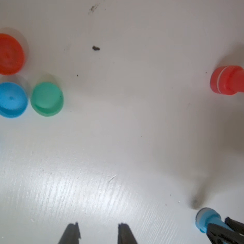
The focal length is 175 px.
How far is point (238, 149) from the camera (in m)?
0.22
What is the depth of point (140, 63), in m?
0.16
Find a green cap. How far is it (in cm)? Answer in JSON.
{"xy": [47, 98], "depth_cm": 14.6}
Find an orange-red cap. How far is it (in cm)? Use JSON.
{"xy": [4, 54], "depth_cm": 13.1}
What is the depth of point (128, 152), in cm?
18.1
